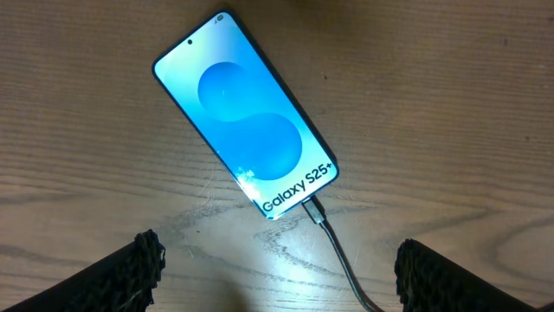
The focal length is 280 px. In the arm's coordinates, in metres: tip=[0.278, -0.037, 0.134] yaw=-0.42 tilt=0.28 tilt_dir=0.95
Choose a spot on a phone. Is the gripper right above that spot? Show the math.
Phone: pixel (216, 74)
Going straight down, the gripper lands at: (268, 166)
Error right in the image ≈ -0.039 m
Error up in the image ≈ 0.071 m
Image right, in the arm's axes = (cos(yaw), sin(yaw)) = (cos(-0.42), sin(-0.42)) = (0.913, -0.408)
Image up, in the arm's axes = (-sin(yaw), cos(yaw)) = (0.408, 0.913)
Move = error right × image right + error up × image up = -0.039 × (0.913, -0.408) + 0.071 × (0.408, 0.913) = (-0.007, 0.081) m
New position = tip + move = (0.278, -0.037) + (-0.007, 0.081) = (0.271, 0.044) m
Length of the move = √((-0.007)² + 0.081²) = 0.081 m
Lined up (within 0.02 m)? 0.081 ≥ 0.02, so no
